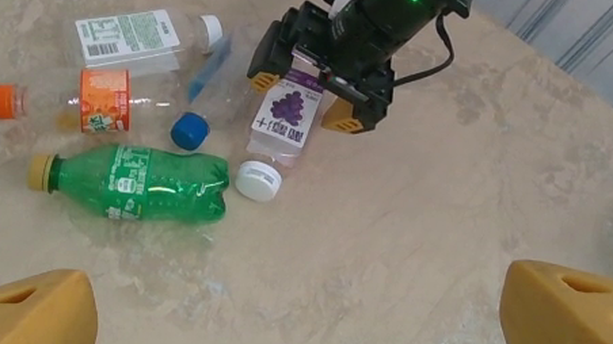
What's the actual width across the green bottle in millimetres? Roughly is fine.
57 mm
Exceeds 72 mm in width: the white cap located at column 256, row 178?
No
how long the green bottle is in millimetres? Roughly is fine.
156 mm
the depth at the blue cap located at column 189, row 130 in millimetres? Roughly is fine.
482 mm
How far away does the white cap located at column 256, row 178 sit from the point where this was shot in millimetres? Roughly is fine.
470 mm
